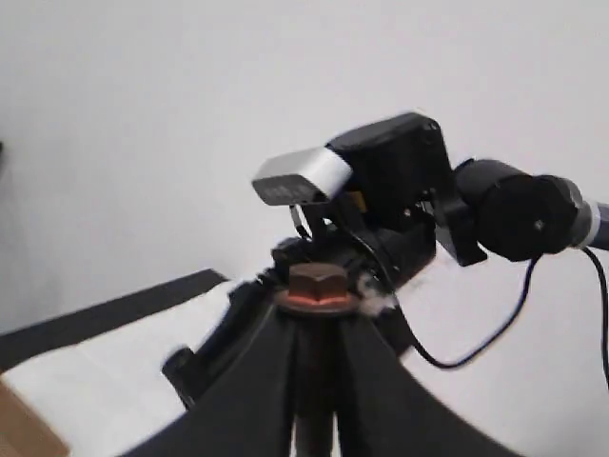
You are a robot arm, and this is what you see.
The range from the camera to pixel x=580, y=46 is 55 cm.
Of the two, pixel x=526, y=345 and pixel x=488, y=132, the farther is pixel x=526, y=345.
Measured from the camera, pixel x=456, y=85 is 63 cm away.
